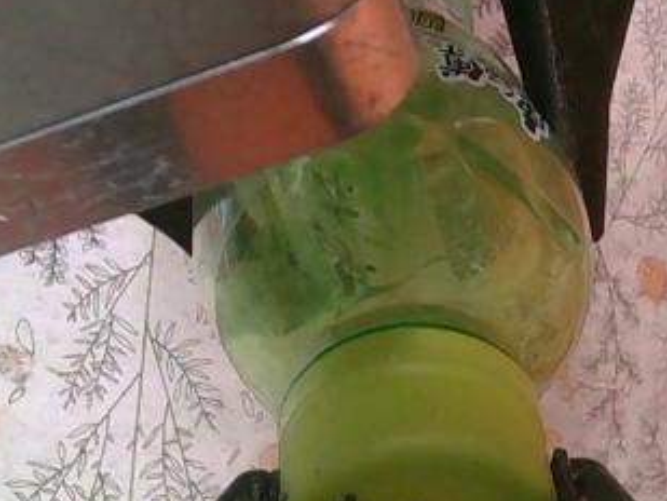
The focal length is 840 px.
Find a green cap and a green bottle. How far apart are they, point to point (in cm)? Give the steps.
Green cap: pixel (419, 495), depth ~ 8.5 cm
Green bottle: pixel (396, 275), depth ~ 10.7 cm
Difference across the image ~ 2.1 cm
Depth difference = 10.7 - 8.5 = 2.2 cm
Distance = sqrt(difference across the image**2 + depth difference**2) = sqrt(2.1**2 + 2.2**2) = 3.0 cm
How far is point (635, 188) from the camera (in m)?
0.385
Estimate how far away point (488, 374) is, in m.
0.094
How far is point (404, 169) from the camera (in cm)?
11.1
